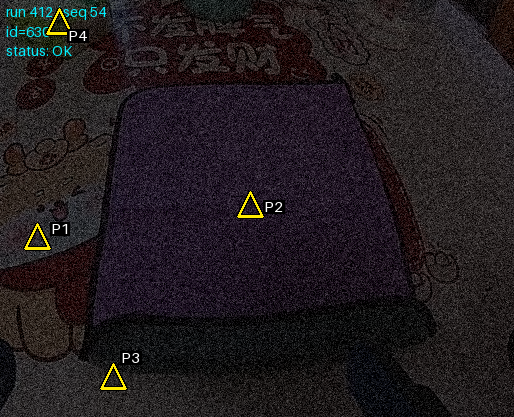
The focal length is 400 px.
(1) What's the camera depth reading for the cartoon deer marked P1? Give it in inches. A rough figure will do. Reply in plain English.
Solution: Looks like 13 inches.
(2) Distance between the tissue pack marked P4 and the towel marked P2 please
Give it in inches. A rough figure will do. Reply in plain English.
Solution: Straight line: 14 inches.
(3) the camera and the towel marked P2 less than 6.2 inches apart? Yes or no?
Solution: No.
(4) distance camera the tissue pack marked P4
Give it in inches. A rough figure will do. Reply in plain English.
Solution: Its depth is about 17 inches.
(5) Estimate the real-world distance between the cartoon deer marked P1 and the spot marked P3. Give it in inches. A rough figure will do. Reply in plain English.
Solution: I get 6 inches.
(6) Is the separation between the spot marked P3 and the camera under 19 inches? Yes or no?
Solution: Yes.
